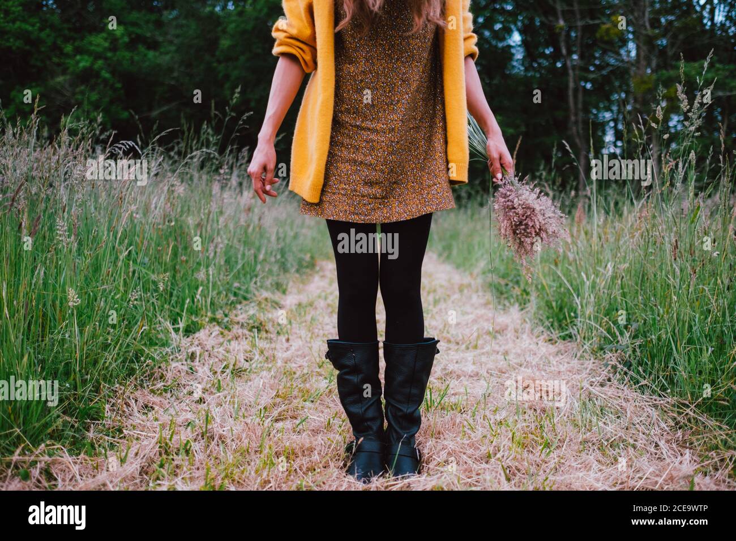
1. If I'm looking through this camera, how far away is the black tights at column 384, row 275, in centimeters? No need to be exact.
138
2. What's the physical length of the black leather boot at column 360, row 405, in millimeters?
359
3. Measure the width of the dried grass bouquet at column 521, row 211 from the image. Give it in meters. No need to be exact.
0.16
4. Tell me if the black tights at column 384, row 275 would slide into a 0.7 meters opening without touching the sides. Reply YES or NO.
YES.
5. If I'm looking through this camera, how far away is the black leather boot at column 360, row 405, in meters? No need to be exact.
1.40
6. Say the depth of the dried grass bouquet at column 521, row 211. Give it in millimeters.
1571
